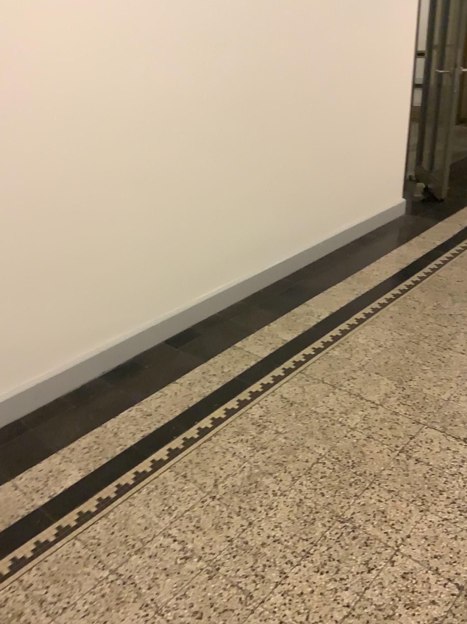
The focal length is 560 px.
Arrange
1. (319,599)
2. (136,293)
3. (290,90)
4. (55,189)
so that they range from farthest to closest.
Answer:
(290,90)
(136,293)
(55,189)
(319,599)

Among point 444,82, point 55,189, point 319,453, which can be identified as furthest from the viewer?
point 444,82

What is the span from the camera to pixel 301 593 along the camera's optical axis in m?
1.59

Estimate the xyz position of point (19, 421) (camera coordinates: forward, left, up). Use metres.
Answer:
(2.35, 0.89, -0.46)

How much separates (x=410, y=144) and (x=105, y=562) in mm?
3861

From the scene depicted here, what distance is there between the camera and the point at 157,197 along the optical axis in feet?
8.72

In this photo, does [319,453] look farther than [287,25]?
No

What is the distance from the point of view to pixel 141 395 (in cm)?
248

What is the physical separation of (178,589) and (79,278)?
1.37 m

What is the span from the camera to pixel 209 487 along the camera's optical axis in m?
1.96

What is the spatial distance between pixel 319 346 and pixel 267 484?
39.3 inches

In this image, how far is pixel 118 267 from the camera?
2.60m

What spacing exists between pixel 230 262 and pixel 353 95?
1.44 metres

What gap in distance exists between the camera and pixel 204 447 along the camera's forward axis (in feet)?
7.04

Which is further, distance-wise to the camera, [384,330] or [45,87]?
[384,330]

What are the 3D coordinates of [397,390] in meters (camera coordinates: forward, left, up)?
(2.42, -0.71, -0.34)

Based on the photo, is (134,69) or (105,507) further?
(134,69)

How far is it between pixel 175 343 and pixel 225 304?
18.2 inches

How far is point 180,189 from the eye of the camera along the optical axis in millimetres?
2755

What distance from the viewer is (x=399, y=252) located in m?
3.85

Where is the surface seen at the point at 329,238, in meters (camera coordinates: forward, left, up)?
(3.86, -0.67, 0.51)

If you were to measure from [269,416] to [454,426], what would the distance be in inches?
28.3

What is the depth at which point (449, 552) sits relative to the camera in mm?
1683
